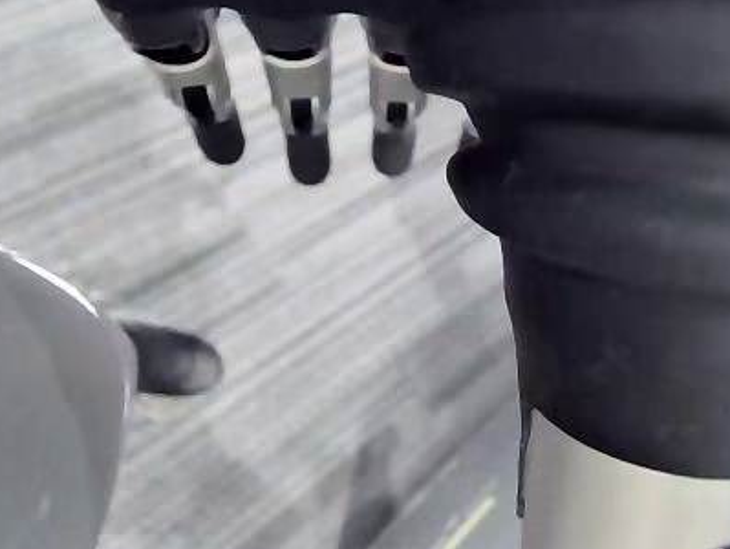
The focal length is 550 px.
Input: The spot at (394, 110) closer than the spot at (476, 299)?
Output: yep
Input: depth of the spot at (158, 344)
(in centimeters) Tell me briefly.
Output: I'd estimate 56.6 cm.
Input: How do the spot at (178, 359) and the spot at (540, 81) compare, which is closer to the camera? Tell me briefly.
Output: Pretty sure it's the spot at (540, 81).
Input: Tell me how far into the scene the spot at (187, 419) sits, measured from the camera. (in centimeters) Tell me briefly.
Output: 58.8 cm or so.
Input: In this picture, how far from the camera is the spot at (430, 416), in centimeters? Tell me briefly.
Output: Around 68.9 cm.
